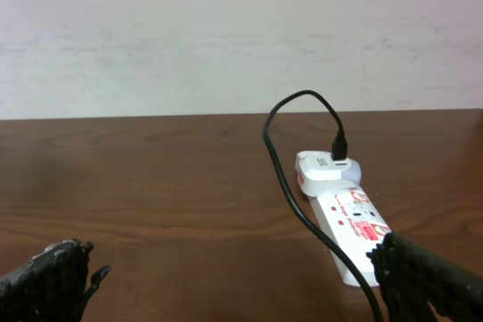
Fingertips to the white adapter, what's the distance in m? A rough figure will do.
about 0.25 metres
